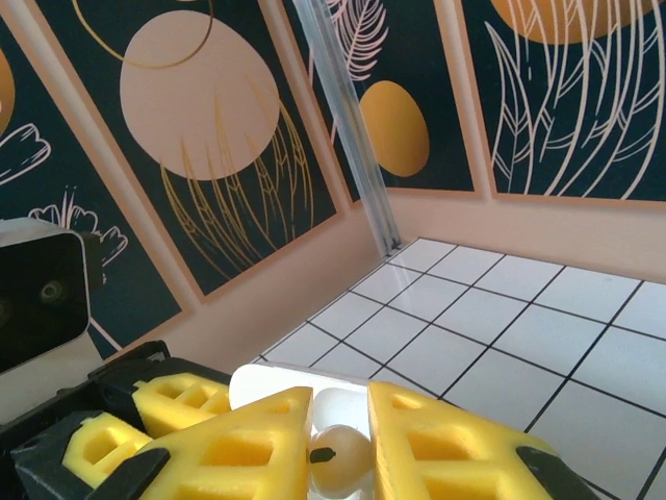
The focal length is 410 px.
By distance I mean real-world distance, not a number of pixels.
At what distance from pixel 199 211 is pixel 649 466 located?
2.104ft

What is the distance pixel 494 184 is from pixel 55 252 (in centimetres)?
63.0

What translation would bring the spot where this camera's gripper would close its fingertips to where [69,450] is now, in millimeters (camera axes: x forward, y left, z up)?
(23, 77, -22)

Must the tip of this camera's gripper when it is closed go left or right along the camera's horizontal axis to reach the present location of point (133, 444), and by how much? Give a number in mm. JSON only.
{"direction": "left", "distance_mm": 61}

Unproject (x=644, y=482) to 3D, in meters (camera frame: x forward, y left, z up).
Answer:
(0.340, -0.260, -0.190)

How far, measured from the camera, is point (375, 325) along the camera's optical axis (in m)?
0.65

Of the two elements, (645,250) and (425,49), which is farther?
(425,49)

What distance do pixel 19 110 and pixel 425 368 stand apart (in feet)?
2.03

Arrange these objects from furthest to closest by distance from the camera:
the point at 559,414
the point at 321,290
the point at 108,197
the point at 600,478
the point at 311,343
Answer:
the point at 321,290 > the point at 311,343 > the point at 108,197 > the point at 559,414 > the point at 600,478

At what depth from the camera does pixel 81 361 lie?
162 millimetres

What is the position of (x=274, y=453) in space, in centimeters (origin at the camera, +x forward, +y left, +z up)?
(6.3, 0.9, -3.1)

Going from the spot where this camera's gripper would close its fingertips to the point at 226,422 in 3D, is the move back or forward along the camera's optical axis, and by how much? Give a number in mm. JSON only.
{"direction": "back", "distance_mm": 21}

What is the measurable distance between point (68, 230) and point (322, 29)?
711 millimetres

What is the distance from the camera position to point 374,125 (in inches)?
30.89

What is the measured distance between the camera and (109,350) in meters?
0.63

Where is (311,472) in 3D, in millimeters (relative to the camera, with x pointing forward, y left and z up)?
(90, 5, -48)

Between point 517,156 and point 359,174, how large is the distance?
12.91 inches

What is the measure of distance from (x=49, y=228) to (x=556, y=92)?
0.56 meters

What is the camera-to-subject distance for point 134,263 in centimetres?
63.0

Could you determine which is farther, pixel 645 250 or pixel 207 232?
pixel 207 232

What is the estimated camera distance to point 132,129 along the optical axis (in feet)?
1.97

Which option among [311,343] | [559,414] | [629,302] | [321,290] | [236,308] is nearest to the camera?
[559,414]

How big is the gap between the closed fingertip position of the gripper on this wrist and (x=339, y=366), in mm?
523

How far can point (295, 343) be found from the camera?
0.69m

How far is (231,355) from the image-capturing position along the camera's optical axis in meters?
0.74

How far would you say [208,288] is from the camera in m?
0.70

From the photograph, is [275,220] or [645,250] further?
[275,220]
